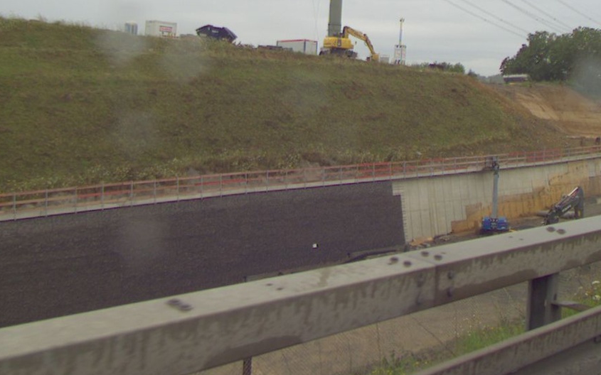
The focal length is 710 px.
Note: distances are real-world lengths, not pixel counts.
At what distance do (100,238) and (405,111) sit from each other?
132 ft

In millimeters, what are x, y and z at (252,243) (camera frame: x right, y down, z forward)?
(-3260, 3612, 48835)

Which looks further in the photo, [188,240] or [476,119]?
[476,119]

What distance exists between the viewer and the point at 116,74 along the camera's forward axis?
181ft

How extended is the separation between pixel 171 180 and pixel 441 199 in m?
26.3

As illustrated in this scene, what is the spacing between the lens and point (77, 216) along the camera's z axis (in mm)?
40866

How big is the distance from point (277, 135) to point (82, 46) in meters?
18.8

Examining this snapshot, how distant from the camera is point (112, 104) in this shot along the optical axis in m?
52.0

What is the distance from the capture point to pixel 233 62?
65134mm

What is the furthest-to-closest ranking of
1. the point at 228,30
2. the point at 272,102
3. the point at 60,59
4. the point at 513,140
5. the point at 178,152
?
1. the point at 513,140
2. the point at 228,30
3. the point at 272,102
4. the point at 60,59
5. the point at 178,152

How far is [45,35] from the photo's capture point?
2330 inches

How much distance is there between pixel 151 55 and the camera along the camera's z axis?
6025cm

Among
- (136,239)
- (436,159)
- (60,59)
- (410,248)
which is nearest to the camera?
(136,239)

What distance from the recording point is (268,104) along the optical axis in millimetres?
61597

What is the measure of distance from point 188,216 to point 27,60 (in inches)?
728

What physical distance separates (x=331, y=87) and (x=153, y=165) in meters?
26.0

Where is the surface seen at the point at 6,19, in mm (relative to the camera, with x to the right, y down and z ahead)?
(-25102, -13748, 58504)

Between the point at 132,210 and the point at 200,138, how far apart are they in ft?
37.7

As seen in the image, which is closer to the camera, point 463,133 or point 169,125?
point 169,125

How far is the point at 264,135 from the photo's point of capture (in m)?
57.3

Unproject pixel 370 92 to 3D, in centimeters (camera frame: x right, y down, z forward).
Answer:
(728, -944, 7274)

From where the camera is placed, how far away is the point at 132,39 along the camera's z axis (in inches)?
2546

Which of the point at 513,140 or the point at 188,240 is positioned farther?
the point at 513,140
